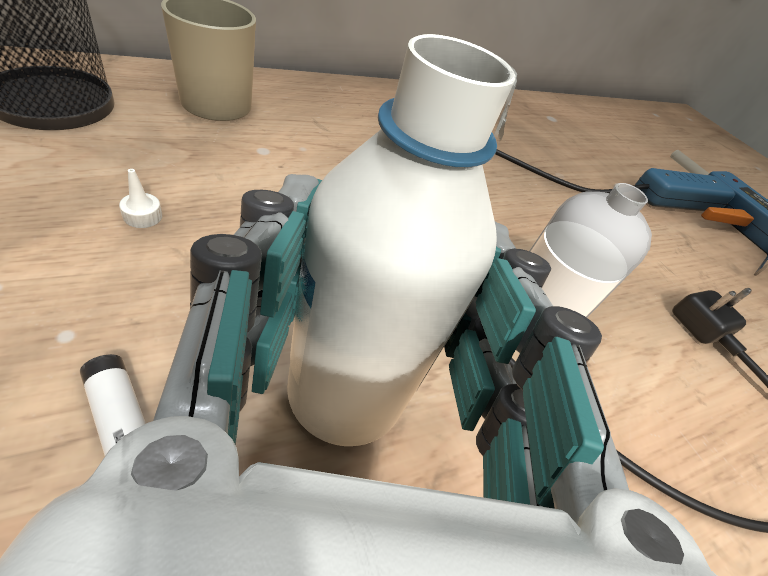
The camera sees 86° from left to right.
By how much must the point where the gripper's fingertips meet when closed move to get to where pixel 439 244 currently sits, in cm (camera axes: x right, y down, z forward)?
(1.4, -0.7, -4.5)

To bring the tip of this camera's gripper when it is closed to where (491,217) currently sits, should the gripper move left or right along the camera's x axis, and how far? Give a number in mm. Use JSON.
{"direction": "right", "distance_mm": 30}

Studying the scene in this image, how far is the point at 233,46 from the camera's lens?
0.32 m

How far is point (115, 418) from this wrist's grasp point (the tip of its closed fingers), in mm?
127

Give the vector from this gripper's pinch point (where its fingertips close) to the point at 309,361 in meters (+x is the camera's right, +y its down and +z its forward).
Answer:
(-0.027, 0.030, 0.001)

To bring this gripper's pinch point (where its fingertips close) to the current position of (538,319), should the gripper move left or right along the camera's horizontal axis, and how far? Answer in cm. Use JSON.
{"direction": "right", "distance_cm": 3.9}

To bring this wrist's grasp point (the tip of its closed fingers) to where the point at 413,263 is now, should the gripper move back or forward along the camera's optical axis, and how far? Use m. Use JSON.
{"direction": "back", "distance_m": 0.045}

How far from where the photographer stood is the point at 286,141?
36.4 centimetres

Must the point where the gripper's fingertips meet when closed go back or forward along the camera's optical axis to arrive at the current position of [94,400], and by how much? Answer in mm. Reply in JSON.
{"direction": "forward", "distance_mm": 27}

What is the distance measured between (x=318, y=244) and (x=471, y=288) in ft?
0.14

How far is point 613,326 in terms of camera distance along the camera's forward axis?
304 mm

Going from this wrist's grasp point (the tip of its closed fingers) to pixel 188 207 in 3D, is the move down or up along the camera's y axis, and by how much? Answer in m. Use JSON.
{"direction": "up", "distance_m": 0.051}

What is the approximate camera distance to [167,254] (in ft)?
0.83

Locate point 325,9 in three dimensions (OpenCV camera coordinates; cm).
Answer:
(-6.0, -28.8, 42.9)

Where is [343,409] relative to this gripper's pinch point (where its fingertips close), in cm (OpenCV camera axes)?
(-1.6, 5.0, 1.0)

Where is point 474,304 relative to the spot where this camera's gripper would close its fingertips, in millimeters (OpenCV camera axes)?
(34, 10, 7)

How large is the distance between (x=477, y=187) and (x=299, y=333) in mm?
81

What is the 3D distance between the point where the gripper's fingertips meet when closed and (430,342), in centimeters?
3.1

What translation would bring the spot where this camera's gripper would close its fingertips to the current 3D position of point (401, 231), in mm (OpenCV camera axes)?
(4, -10, -47)

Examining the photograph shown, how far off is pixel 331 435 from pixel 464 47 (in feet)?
0.49
